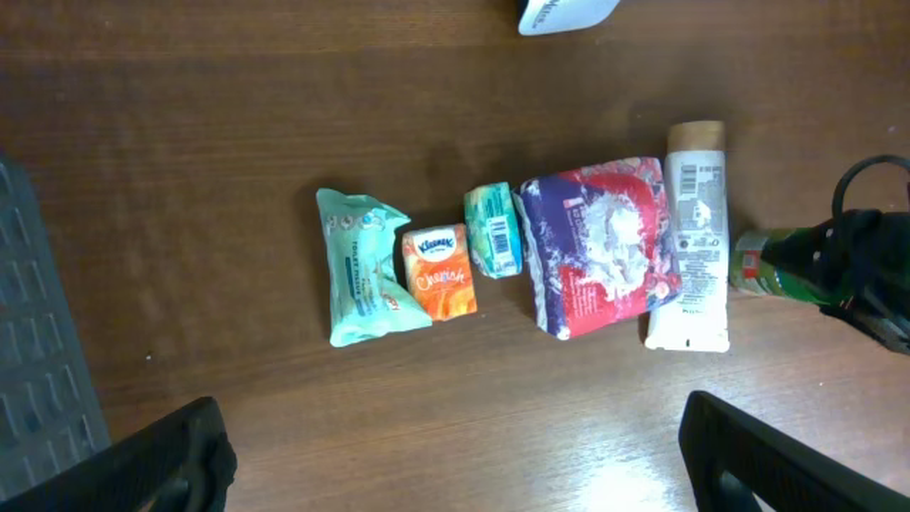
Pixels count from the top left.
1. Which direction of camera yaw, left or right, would take the white tube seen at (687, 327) farther from the middle of the image? Return JSON.
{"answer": "left"}
2. With the camera turning leftward, would whatever is at the centre of the current view leave the shot later or earlier than the white tube? Return JSON.
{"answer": "later"}
